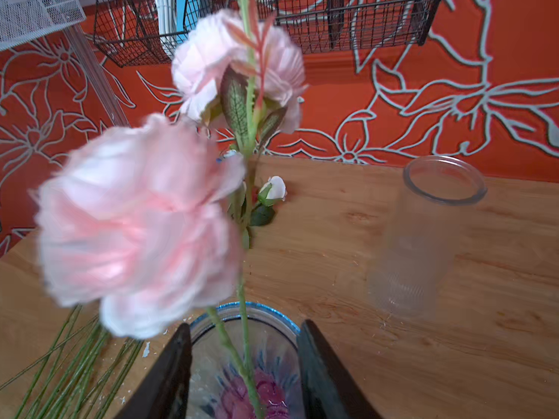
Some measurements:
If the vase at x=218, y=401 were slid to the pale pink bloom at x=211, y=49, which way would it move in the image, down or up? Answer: up
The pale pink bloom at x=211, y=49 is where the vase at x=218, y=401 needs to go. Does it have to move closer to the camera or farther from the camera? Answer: closer
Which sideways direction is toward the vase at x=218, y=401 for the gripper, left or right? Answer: left
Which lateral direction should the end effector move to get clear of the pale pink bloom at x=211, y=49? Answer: right
